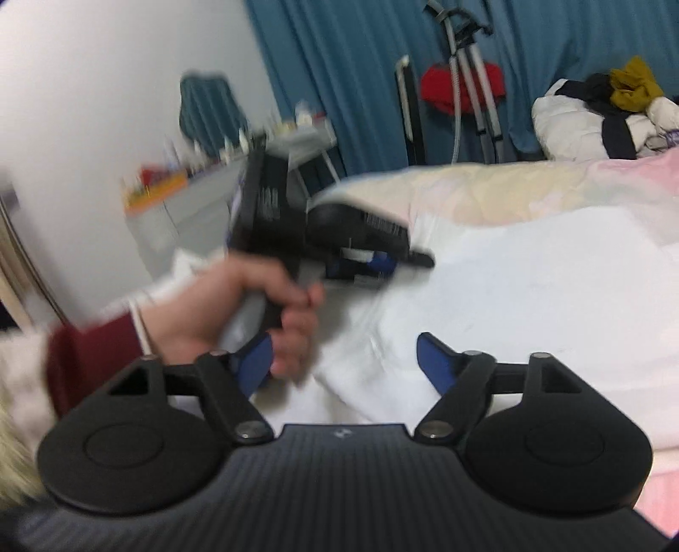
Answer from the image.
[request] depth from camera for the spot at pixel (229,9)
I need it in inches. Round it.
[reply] 64 inches
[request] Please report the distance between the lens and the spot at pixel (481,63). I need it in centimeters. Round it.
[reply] 105 centimeters
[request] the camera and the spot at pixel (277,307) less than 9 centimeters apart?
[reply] No
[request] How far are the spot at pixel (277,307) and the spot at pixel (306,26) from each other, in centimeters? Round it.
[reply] 215 centimeters
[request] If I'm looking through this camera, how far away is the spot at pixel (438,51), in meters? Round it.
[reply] 1.30 meters
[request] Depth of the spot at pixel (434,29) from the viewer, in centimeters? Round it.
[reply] 123 centimeters
